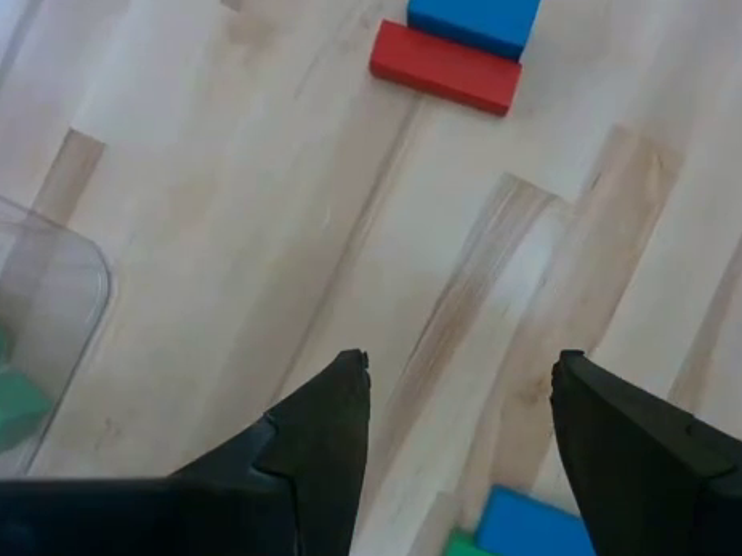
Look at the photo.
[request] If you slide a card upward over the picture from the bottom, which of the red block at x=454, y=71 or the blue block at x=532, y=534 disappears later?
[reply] the red block
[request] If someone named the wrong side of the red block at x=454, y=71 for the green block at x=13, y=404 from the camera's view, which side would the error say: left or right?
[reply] right
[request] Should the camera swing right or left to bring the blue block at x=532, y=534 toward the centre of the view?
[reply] right
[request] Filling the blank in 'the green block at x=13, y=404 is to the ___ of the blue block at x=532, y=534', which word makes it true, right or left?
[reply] left
